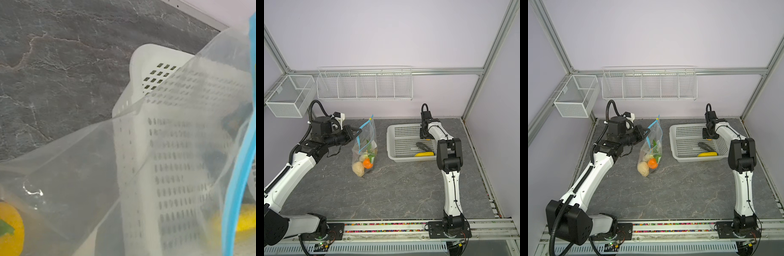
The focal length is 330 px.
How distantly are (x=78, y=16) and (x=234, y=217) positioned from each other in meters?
0.414

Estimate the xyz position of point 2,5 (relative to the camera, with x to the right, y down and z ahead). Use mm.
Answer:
(-129, -127, 410)

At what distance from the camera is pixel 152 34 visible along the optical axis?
0.535 meters

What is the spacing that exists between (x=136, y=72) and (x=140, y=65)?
12 millimetres

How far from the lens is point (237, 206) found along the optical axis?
94mm

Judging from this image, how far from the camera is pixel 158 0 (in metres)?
0.563

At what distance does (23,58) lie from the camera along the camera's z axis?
0.407m

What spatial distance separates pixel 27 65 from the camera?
408mm

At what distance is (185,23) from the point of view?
1.939ft

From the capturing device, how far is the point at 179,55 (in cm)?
39.3

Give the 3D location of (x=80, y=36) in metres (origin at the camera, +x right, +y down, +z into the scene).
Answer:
(-0.055, -0.112, 0.457)

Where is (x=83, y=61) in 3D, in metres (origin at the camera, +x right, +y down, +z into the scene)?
(-0.050, -0.081, 0.449)

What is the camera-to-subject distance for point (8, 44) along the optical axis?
40.2 centimetres

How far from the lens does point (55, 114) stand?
0.410 meters
